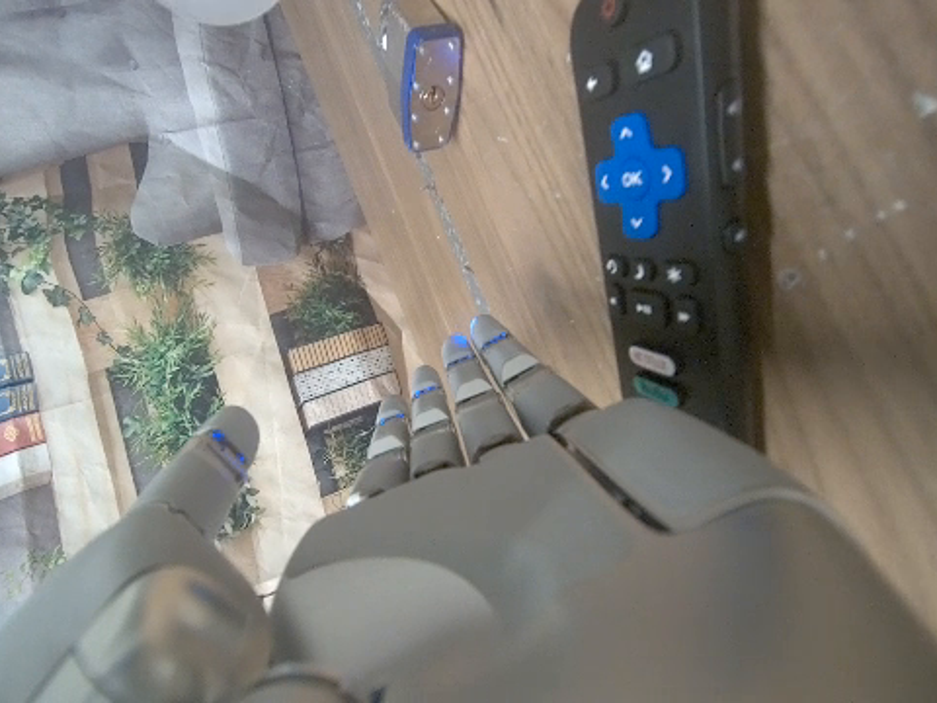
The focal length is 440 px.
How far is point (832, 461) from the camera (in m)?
0.111
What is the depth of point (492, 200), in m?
0.228
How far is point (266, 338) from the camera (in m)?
0.513
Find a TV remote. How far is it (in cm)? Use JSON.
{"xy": [654, 47], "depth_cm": 9.4}
